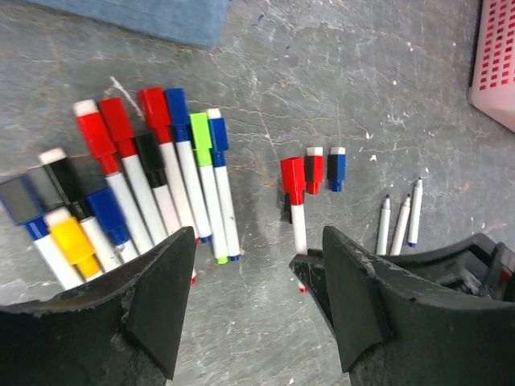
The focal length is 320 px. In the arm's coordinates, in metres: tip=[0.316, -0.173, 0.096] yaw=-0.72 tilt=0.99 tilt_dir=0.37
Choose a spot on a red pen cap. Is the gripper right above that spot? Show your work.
Red pen cap: at (292, 166)
Where the gripper would land: (192, 217)
Offset right in the image ~ 0.059 m
Offset up in the image ~ 0.034 m
Image right, in the arm's axes = (cos(yaw), sin(yaw)) = (cos(-0.72), sin(-0.72)) = (0.752, -0.659)
Image up, in the arm's axes = (-sin(yaw), cos(yaw)) = (0.659, 0.752)
Move = offset right * image right + offset up * image up = 0.059 * (0.752, -0.659) + 0.034 * (0.659, 0.752) = (0.067, -0.013) m
Target = tip + move = (0.316, -0.173) + (0.067, -0.013) = (0.383, -0.186) m
Distance to move = sqrt(0.067**2 + (-0.013)**2) = 0.068 m
Lined up (within 0.02 m)? 0.068 >= 0.02, so no
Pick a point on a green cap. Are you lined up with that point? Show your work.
Green cap: at (203, 144)
Where the gripper would land: (192, 217)
Offset right in the image ~ 0.006 m
Offset up in the image ~ 0.049 m
Image right, in the arm's axes = (cos(yaw), sin(yaw)) = (cos(-0.72), sin(-0.72)) = (0.752, -0.659)
Image up, in the arm's axes = (-sin(yaw), cos(yaw)) = (0.659, 0.752)
Move = offset right * image right + offset up * image up = 0.006 * (0.752, -0.659) + 0.049 * (0.659, 0.752) = (0.037, 0.033) m
Target = tip + move = (0.316, -0.173) + (0.037, 0.033) = (0.353, -0.140) m
Distance to move = sqrt(0.037**2 + 0.033**2) = 0.050 m
Lined up (within 0.02 m)? 0.050 >= 0.02, so no
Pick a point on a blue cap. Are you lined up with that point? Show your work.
Blue cap: at (102, 201)
Where the gripper would land: (192, 217)
Offset right in the image ~ -0.055 m
Offset up in the image ~ 0.014 m
Image right, in the arm's axes = (cos(yaw), sin(yaw)) = (cos(-0.72), sin(-0.72)) = (0.752, -0.659)
Image up, in the arm's axes = (-sin(yaw), cos(yaw)) = (0.659, 0.752)
Move = offset right * image right + offset up * image up = -0.055 * (0.752, -0.659) + 0.014 * (0.659, 0.752) = (-0.032, 0.047) m
Target = tip + move = (0.316, -0.173) + (-0.032, 0.047) = (0.284, -0.126) m
Distance to move = sqrt((-0.032)**2 + 0.047**2) = 0.057 m
Lined up (within 0.02 m)? 0.057 >= 0.02, so no
